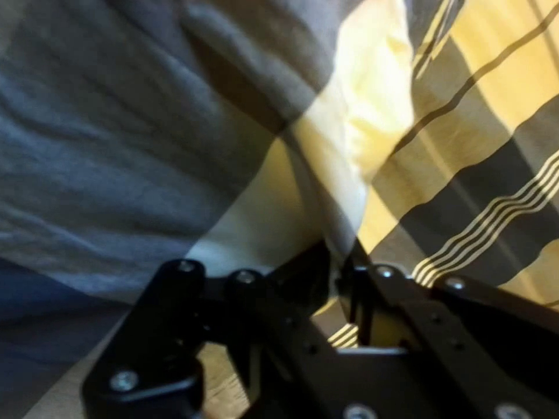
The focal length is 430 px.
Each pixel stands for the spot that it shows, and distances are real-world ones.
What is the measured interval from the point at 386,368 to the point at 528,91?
1.571 feet

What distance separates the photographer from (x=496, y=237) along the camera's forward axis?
20.82 inches

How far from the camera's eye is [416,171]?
0.472 meters

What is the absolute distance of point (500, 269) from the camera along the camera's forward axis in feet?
1.790

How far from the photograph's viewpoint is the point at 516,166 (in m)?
0.501

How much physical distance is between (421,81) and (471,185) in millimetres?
140

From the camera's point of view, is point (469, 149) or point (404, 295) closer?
point (404, 295)

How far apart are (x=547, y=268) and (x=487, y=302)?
53.2 cm

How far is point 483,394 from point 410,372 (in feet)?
0.059

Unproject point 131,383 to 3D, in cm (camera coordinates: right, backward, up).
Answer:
(-2.9, -8.2, -3.4)

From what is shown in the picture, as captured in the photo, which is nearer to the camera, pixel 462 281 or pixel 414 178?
pixel 462 281

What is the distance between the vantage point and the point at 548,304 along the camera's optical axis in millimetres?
588

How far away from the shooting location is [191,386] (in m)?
0.087

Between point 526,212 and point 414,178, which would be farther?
point 526,212

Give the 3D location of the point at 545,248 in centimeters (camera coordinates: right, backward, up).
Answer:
(32.6, -55.2, -4.8)

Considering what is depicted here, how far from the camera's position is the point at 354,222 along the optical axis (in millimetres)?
148

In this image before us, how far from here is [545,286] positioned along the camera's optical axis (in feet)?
1.885
